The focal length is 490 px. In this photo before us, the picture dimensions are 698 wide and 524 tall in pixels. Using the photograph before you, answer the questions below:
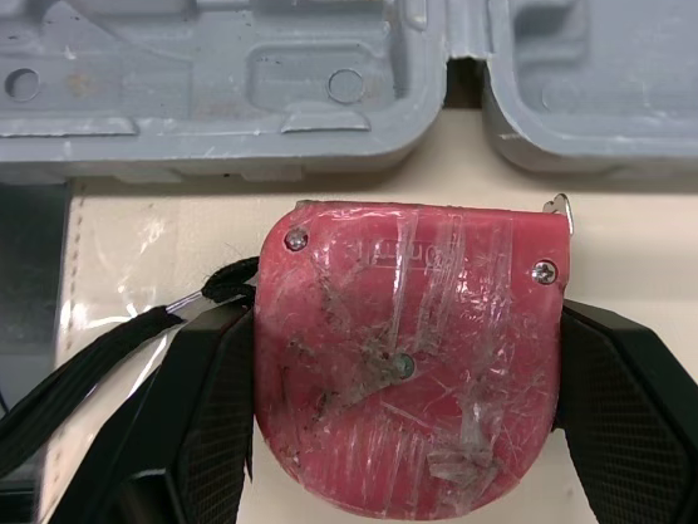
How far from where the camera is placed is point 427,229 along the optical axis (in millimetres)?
88

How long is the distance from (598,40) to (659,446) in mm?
84

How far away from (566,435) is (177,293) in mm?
81

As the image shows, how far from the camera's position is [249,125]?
0.291 ft

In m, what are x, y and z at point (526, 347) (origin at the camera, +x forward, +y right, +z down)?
(0.085, 0.031, 0.015)

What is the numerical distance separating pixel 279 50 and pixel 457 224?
0.06 m

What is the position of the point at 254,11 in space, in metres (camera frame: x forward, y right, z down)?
(0.106, -0.020, -0.054)

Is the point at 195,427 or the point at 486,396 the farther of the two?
the point at 486,396

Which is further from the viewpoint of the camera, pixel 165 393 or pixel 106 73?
pixel 106 73

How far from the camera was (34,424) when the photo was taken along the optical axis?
3.88 inches

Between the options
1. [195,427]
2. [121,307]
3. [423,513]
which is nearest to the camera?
[195,427]

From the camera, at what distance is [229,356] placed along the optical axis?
7.7cm

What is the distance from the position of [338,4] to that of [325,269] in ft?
0.19

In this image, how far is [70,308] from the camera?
10.6cm

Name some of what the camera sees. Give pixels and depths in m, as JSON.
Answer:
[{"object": "tape measure", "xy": [404, 357], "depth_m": 0.086}]

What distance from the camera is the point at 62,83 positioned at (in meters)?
0.11

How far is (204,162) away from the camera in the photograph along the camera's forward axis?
0.09m

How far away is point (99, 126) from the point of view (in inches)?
3.53
